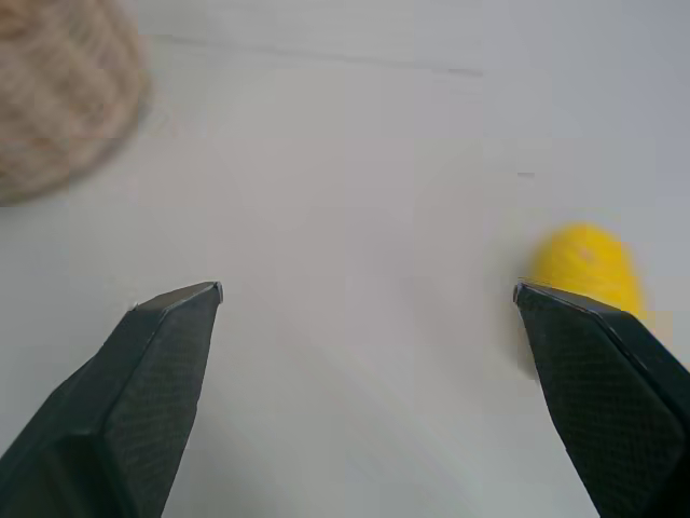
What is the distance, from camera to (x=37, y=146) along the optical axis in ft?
0.905

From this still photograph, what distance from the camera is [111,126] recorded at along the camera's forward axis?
0.300 metres

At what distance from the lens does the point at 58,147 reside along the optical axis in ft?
0.928

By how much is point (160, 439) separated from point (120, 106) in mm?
300

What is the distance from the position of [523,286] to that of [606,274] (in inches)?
5.13

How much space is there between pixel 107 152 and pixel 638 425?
0.337 m

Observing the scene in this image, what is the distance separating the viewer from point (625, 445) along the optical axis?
64mm

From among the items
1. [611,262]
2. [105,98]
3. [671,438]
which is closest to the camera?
[671,438]

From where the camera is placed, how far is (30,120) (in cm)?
26.4

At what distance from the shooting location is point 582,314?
75 millimetres

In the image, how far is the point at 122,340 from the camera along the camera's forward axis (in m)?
0.066

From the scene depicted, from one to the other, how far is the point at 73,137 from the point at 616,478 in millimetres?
333

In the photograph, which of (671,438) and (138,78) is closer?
(671,438)

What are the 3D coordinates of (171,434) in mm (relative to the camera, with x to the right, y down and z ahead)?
(-28, 30, 72)

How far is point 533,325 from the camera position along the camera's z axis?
3.75 inches

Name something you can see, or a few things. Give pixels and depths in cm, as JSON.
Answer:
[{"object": "lemon", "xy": [587, 264], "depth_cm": 20.4}]

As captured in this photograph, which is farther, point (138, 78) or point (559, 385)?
point (138, 78)

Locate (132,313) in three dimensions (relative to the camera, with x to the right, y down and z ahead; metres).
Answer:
(-0.035, 0.009, 0.073)
